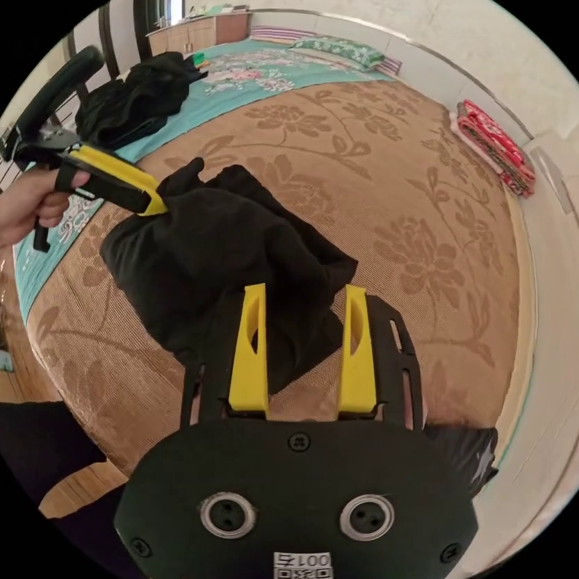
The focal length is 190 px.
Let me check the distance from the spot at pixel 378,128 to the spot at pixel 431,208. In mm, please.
270 mm.

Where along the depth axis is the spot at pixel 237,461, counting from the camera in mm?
39 mm.

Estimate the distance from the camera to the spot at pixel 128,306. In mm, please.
200 mm.

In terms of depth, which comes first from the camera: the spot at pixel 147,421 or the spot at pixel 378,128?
The spot at pixel 147,421.

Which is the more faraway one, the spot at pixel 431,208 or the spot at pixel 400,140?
The spot at pixel 400,140.

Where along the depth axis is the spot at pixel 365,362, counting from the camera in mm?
71 mm.

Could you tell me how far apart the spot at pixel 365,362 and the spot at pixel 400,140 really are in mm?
561 mm.

